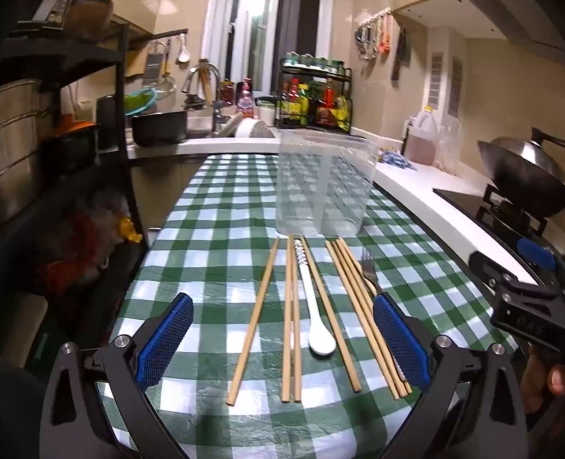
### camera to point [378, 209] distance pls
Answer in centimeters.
Roughly 45.5 cm from the viewpoint.

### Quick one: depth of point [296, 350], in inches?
It's roughly 7.1 in from the lens.

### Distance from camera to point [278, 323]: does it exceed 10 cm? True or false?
True.

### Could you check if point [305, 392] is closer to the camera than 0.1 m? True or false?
False.

